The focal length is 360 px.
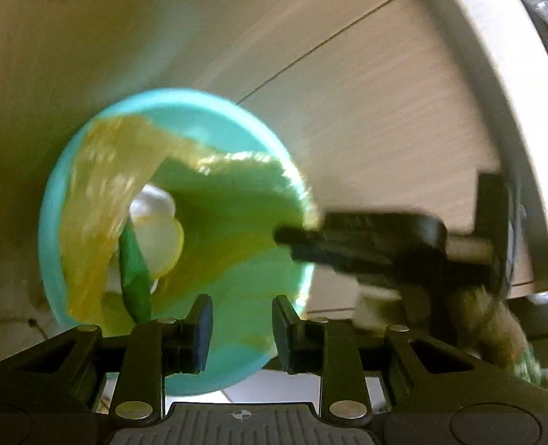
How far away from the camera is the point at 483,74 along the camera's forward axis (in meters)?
0.304

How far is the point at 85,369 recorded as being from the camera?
0.070 meters

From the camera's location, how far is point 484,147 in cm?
35.2

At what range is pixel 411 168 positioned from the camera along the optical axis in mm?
420

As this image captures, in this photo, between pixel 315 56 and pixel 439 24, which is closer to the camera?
pixel 439 24

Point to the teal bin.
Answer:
(55, 207)

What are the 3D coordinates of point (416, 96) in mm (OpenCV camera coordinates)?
(163, -139, 361)

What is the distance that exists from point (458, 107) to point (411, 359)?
354mm

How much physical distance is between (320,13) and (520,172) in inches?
11.30

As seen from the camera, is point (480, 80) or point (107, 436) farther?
point (480, 80)

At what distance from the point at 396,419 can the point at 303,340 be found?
1.89 inches

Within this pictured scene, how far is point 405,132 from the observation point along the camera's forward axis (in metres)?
0.396

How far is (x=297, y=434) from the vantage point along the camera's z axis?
0.176 feet

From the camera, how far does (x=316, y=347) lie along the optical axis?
0.330 feet

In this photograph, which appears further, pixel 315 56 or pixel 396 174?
pixel 396 174

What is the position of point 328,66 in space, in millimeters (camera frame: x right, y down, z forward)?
(67, -181, 386)

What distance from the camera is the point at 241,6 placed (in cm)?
22.1
